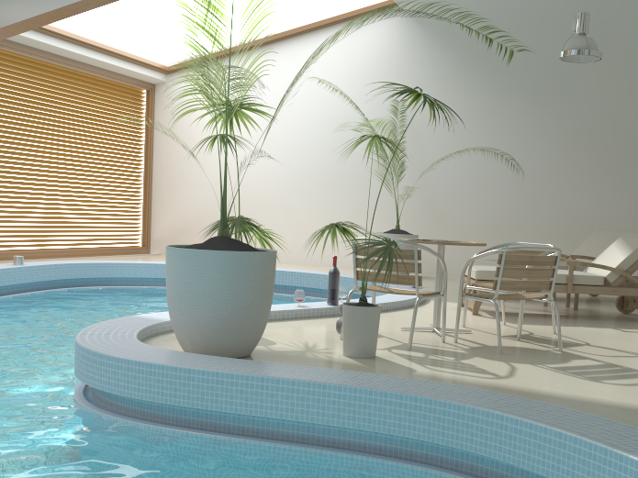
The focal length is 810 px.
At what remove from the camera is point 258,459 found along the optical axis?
372 centimetres

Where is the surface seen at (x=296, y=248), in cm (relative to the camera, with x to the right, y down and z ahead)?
(-38, 16, 1379)

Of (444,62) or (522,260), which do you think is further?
(444,62)

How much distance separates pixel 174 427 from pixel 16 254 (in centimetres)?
836

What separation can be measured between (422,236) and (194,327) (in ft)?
28.3

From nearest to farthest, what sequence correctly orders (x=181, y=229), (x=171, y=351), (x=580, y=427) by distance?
1. (x=580, y=427)
2. (x=171, y=351)
3. (x=181, y=229)

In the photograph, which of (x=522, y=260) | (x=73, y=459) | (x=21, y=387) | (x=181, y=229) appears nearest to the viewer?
(x=73, y=459)

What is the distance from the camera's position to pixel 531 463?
3249 mm

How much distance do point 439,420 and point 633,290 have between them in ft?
15.5

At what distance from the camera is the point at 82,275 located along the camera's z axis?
10.9 m

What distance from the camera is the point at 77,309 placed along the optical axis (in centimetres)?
871

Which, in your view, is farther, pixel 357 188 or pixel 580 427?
pixel 357 188

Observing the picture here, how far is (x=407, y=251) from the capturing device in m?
5.54

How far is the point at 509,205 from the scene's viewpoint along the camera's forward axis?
12.5 metres

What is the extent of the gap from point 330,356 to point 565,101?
27.7 ft

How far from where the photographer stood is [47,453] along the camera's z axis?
12.1 feet

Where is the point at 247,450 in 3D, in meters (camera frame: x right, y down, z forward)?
(-0.34, 1.01, 3.84)

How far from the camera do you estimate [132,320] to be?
5674mm

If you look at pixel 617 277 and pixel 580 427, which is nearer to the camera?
pixel 580 427

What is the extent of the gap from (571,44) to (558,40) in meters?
2.61

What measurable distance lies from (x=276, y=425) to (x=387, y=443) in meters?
0.58

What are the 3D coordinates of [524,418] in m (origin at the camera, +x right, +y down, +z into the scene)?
(0.85, 0.74, 3.30)

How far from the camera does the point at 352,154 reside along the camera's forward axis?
13.4 m
